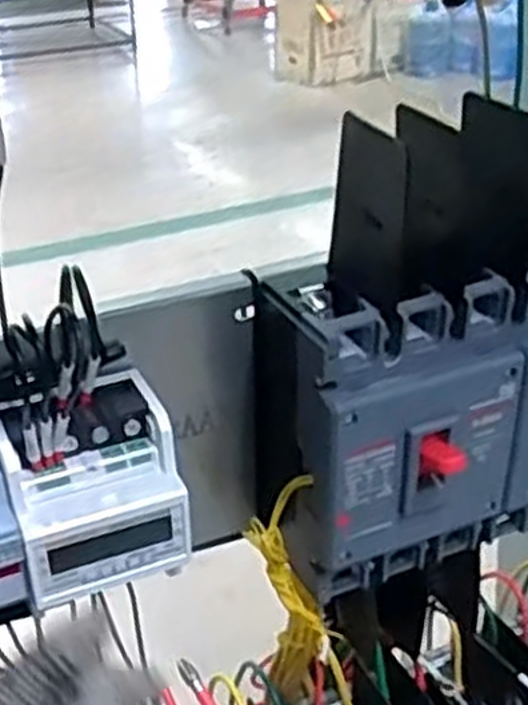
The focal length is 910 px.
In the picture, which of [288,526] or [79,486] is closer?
[79,486]

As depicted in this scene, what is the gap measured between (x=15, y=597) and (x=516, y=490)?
26.7 cm

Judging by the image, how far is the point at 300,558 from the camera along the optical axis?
1.576ft

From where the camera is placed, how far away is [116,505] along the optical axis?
15.45 inches

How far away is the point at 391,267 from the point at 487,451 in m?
0.117

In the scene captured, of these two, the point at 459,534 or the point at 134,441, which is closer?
the point at 134,441

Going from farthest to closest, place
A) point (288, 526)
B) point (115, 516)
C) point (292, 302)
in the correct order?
point (288, 526)
point (292, 302)
point (115, 516)

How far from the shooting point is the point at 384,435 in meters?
0.429

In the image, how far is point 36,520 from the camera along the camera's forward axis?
0.382 m

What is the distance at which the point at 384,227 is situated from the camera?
16.11 inches

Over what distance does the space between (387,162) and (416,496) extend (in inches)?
6.52

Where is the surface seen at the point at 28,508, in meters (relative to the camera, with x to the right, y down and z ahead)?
(-0.102, 0.067, 0.384)

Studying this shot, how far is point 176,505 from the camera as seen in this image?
404mm

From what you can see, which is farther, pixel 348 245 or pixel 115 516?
pixel 348 245

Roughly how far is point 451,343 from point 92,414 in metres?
0.172

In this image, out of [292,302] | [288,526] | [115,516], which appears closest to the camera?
[115,516]

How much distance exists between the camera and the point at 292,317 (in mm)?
423

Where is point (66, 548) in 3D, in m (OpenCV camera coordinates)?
(-0.087, 0.086, 0.389)

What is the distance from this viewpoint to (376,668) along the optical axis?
60.9cm

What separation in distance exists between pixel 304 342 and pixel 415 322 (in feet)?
0.205

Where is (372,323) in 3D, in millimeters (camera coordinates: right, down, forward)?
(48, -13, 412)

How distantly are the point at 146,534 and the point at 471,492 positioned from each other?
0.174 metres

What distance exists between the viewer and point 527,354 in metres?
0.448
